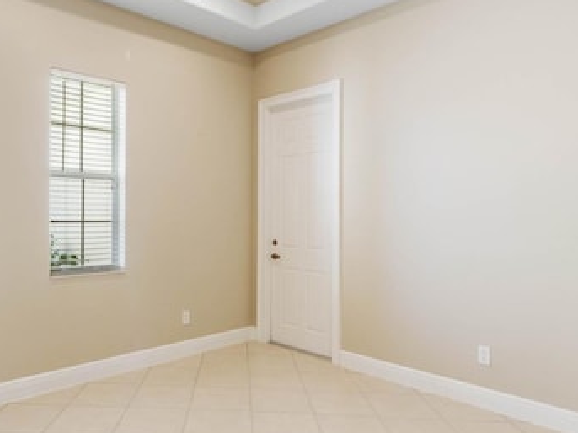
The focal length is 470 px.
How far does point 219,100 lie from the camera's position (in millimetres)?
4416

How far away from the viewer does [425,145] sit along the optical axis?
367 centimetres

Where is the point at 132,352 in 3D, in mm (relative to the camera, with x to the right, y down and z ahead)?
(-1276, 1103, 3665)

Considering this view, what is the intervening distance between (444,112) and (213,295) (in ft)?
8.00

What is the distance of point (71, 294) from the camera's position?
3288 mm

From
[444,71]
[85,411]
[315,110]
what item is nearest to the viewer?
[85,411]

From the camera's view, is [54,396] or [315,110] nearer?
[54,396]

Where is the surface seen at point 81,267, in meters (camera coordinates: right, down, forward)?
(-1.61, 0.39, 3.44)

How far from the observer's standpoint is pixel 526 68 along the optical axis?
127 inches

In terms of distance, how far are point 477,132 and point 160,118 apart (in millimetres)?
2386

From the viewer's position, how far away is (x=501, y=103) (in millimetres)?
3341

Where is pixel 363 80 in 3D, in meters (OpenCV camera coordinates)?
(0.56, -1.10, 3.97)

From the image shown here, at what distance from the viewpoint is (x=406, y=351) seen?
3725 millimetres

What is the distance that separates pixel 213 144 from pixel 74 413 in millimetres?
2543

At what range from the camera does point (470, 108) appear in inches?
136

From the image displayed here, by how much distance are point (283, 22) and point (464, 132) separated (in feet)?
5.62

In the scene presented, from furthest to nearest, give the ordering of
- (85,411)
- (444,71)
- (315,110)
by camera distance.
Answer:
(315,110) > (444,71) > (85,411)

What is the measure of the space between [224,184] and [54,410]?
2.42m

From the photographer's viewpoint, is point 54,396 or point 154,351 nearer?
point 54,396

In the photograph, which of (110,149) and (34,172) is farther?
(110,149)

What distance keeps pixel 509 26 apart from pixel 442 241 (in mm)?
1454

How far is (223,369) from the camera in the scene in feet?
12.6

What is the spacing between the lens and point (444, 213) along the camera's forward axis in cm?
358
